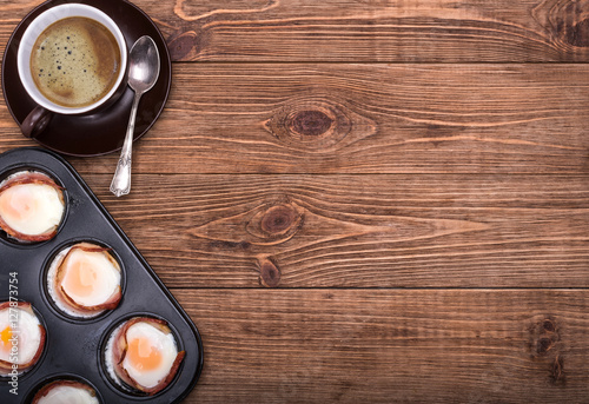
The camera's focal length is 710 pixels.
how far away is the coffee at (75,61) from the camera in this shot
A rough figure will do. 58 centimeters from the camera.
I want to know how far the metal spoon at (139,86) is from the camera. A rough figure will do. The metal spoon at (139,86) sits about 59 centimeters away.
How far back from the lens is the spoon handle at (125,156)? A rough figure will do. About 59 centimeters.
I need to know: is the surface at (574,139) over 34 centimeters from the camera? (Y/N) Y
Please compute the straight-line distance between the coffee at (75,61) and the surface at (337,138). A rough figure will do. About 23 centimeters.
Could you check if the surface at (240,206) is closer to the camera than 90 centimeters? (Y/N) Y
